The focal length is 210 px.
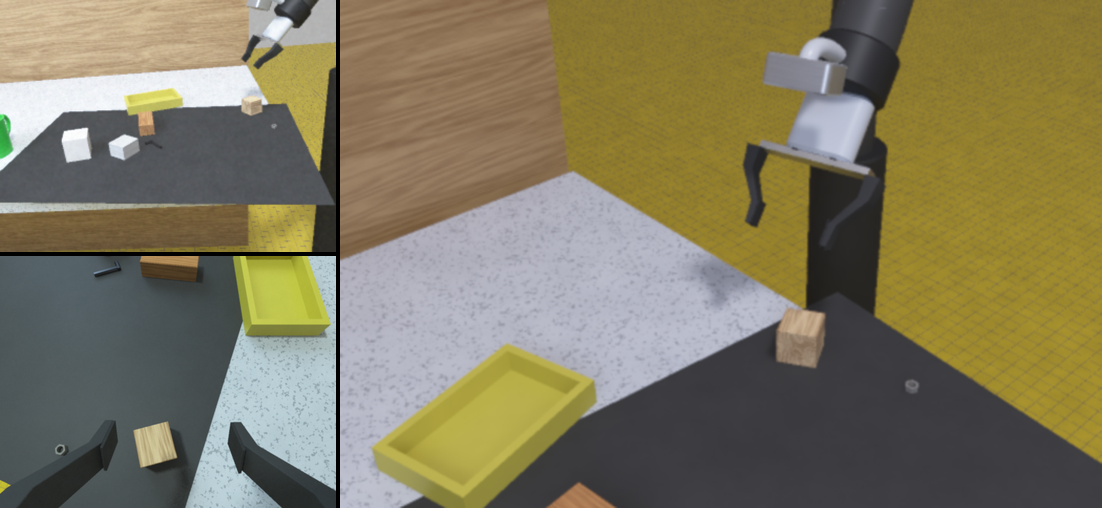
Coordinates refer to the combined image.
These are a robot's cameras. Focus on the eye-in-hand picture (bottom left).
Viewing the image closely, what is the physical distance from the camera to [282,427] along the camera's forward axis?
22.5 centimetres

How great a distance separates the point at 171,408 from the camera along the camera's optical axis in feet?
0.761

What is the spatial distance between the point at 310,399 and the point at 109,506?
9.59 inches

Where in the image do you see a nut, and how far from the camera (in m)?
[58,448], 0.215 m

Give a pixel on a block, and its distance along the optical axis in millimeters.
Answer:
(155, 445), 186 millimeters

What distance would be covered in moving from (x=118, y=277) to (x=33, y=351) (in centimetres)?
15.8

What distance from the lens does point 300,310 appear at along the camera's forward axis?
10.91 inches

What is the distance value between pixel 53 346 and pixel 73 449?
134 mm

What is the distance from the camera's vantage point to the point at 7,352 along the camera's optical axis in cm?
25.9

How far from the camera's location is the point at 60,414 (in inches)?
9.06

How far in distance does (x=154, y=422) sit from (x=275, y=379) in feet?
0.498

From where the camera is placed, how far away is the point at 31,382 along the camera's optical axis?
9.62 inches

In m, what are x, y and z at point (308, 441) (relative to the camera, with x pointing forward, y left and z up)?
(0.219, -0.149, -0.063)

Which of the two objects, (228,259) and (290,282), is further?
(228,259)

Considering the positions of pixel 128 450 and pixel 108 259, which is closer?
pixel 128 450

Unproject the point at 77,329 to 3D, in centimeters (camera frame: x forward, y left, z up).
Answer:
(27.1, 11.9, 6.9)

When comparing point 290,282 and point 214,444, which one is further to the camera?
point 290,282

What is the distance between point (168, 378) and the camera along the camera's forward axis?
24.5 cm

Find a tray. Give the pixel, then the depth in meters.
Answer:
(278, 293), 0.288 meters

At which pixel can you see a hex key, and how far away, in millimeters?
(109, 270), 303 millimeters

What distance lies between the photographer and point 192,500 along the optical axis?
20.0 cm
